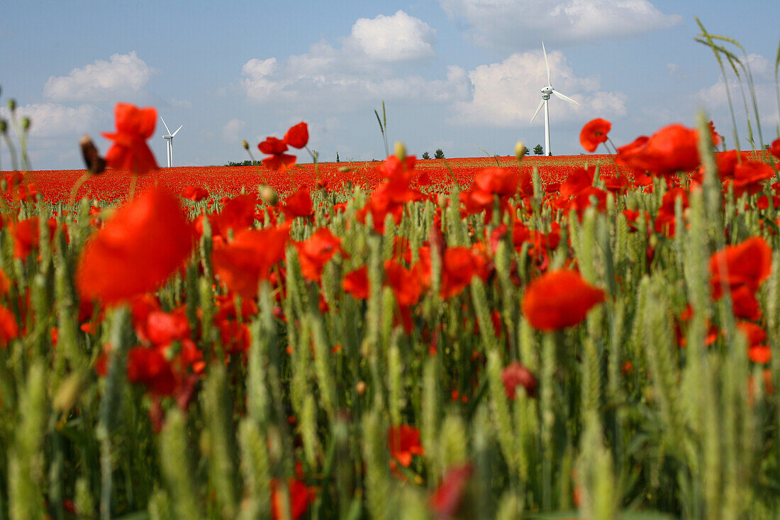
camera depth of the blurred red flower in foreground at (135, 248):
44.9 centimetres.
